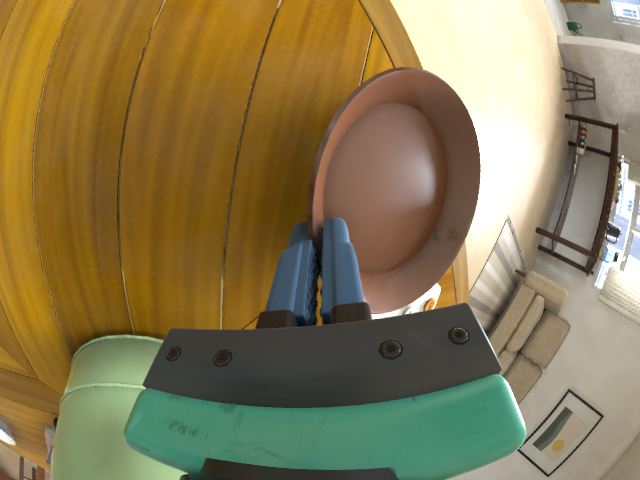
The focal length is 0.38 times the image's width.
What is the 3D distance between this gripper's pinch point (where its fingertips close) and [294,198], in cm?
4.6

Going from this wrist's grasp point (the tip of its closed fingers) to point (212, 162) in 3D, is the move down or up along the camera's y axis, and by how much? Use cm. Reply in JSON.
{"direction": "up", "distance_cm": 4.2}

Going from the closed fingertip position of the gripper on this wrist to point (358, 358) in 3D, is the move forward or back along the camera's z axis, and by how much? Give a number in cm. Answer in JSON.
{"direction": "back", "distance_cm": 7.9}

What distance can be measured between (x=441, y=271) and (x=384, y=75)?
0.472ft

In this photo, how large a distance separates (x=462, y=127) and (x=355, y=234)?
0.356ft

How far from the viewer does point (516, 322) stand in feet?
5.055

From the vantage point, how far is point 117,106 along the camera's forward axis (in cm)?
8.6

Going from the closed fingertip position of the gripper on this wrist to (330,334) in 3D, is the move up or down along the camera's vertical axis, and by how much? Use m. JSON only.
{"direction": "down", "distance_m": 0.022}

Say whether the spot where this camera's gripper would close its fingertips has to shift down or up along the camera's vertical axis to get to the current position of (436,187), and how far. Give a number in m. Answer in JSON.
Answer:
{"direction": "up", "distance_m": 0.037}

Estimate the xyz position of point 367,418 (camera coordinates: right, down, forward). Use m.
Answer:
(0.007, 0.028, 0.031)

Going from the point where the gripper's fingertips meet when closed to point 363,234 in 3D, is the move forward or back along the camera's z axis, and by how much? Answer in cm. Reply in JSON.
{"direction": "forward", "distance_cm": 2.2}

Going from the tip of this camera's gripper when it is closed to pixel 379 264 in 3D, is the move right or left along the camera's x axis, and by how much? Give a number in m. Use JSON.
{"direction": "right", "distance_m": 0.039}

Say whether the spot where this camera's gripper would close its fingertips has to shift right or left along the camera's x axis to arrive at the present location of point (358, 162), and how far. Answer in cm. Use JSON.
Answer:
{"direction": "right", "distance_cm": 2.0}

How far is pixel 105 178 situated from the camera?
97 mm

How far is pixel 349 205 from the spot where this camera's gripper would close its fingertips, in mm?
25

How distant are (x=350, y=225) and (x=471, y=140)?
0.112 meters

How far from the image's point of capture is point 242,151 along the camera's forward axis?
0.130m

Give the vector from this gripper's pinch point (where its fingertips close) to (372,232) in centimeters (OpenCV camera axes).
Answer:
(3.2, -0.3, 2.5)

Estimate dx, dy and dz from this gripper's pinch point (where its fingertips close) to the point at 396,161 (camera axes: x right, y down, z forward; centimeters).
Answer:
(4.6, -4.5, 1.5)

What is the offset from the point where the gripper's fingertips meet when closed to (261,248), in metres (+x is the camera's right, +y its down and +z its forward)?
(-0.039, 0.008, 0.037)
